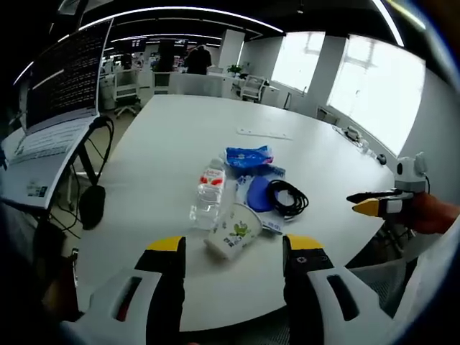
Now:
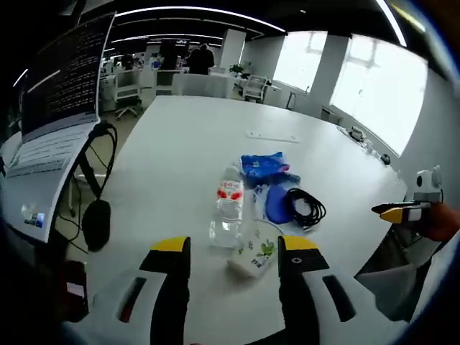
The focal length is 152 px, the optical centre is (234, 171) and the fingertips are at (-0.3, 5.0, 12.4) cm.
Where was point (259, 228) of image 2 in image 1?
[234, 211]
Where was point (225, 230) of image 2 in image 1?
[203, 212]
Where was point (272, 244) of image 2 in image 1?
[246, 225]
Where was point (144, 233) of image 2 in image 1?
[134, 216]
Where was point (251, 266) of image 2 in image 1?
[225, 246]
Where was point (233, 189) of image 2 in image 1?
[214, 176]
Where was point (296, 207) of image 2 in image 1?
[278, 197]
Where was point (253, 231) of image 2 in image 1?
[229, 213]
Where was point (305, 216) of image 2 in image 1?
[287, 207]
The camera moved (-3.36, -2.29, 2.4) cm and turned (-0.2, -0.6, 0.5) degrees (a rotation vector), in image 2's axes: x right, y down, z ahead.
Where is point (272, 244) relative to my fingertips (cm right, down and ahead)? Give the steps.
Same point in image 1: (246, 225)
Lens distortion: too large to triangulate
Estimated depth ≈ 19.9 cm
Right of the camera ≈ 5.6 cm
Down from the camera ≈ 10.6 cm
From the fingertips = (right, down, depth) - fingertips = (5.6, 10.6, 19.9) - (-0.3, 5.0, 12.4) = (5.9, 5.6, 7.5) cm
Between the fingers? no
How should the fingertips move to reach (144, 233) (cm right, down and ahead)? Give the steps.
Same point in image 1: (134, 216)
Lens distortion: too large to triangulate
Estimated depth ≈ 21.7 cm
Right of the camera ≈ -15.7 cm
Down from the camera ≈ 11.0 cm
From the fingertips = (right, down, depth) - fingertips = (-15.7, 11.0, 21.7) - (-0.3, 5.0, 12.4) = (-15.4, 6.0, 9.3) cm
Between the fingers? no
